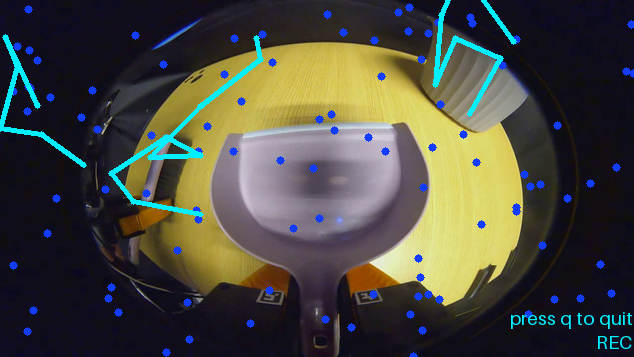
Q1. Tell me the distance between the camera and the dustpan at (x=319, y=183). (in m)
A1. About 0.153 metres.

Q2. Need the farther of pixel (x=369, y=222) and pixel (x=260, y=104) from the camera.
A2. Pixel (x=260, y=104).

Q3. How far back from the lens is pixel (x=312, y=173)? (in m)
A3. About 0.155 metres.

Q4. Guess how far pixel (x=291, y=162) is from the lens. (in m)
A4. About 0.157 metres.

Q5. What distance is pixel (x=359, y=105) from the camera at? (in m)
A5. About 0.211 metres.

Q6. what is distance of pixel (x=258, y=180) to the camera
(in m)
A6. About 0.156 metres.

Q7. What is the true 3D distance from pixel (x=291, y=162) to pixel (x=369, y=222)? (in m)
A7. About 0.102 metres.

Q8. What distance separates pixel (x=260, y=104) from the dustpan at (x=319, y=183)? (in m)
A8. About 0.189 metres.

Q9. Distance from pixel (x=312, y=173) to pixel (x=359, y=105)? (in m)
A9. About 0.151 metres.

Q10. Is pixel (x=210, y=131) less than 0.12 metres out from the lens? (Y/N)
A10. N.

